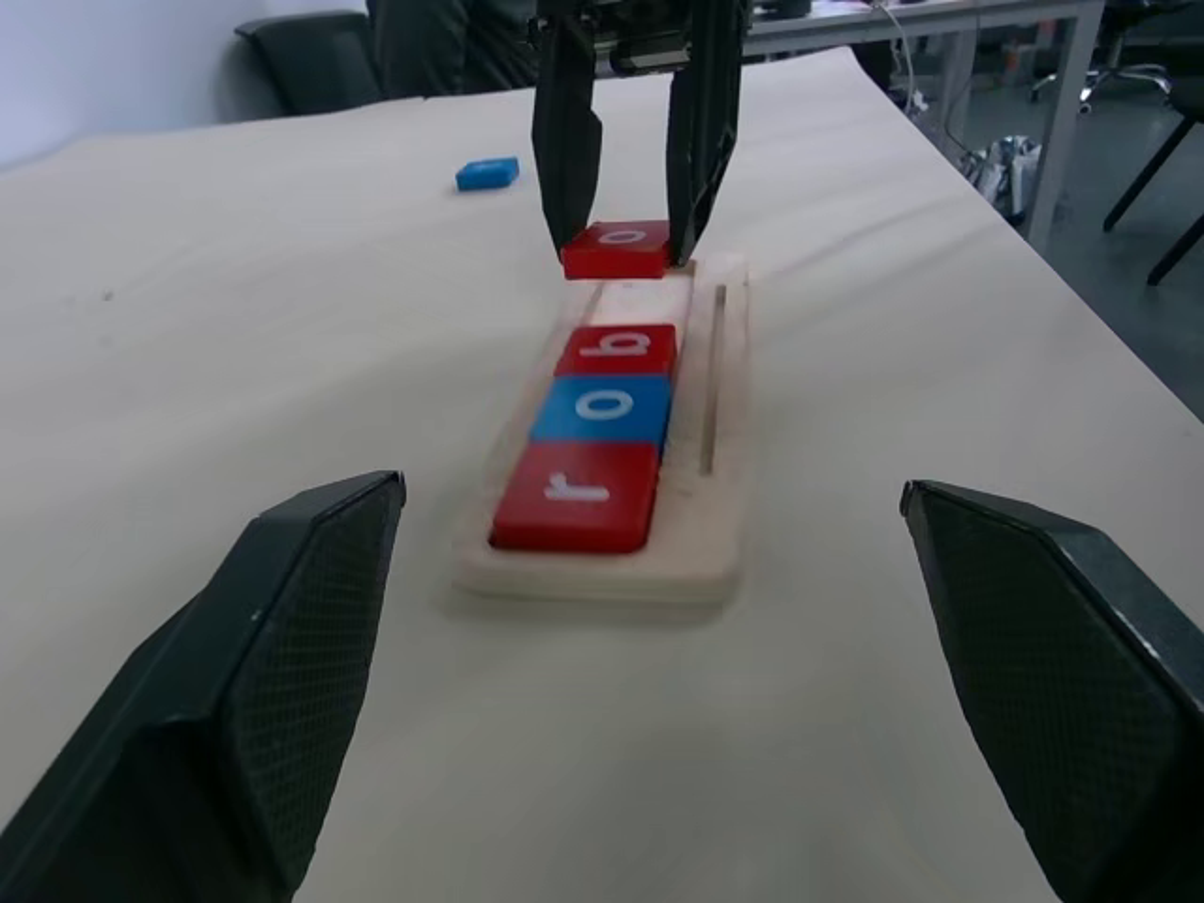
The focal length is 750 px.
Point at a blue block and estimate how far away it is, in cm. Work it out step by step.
Location: (587, 409)
Endpoints: (541, 406), (667, 412)
Span in the image = √((667 − 541)² + (412 − 406)²) = 126 px
True span ≈ 3.0 cm
Depth = focal length × true span / span in the image = 750 × 3.0 / 126 = 17.9 cm
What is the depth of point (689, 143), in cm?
19.6
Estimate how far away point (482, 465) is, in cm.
18.6
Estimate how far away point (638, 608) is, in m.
0.142
